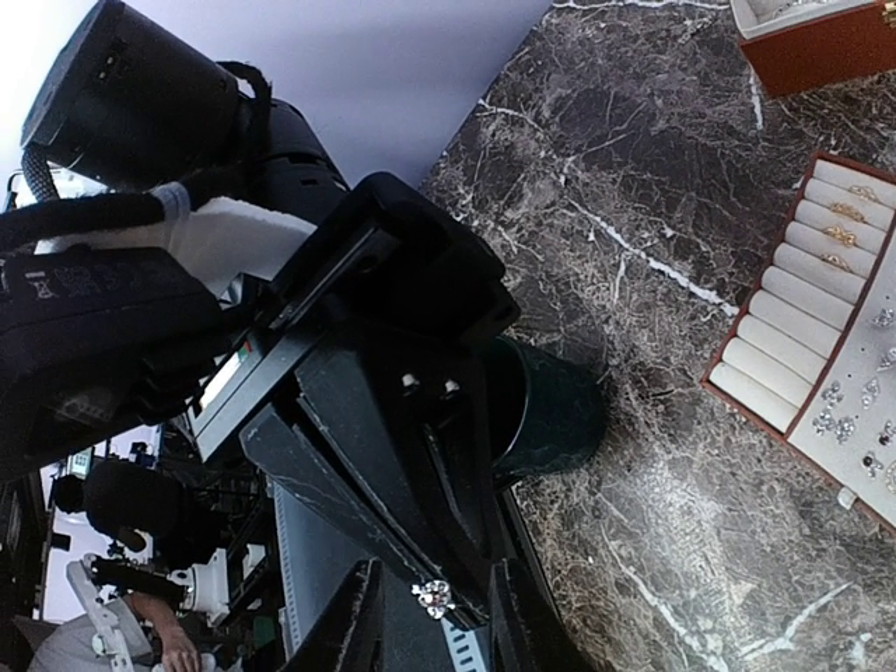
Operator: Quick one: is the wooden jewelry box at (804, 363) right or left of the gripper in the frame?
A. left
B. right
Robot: B. right
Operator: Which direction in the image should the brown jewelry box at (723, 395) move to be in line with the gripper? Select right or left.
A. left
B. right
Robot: A. left
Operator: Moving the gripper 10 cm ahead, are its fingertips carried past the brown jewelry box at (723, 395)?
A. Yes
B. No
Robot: B. No
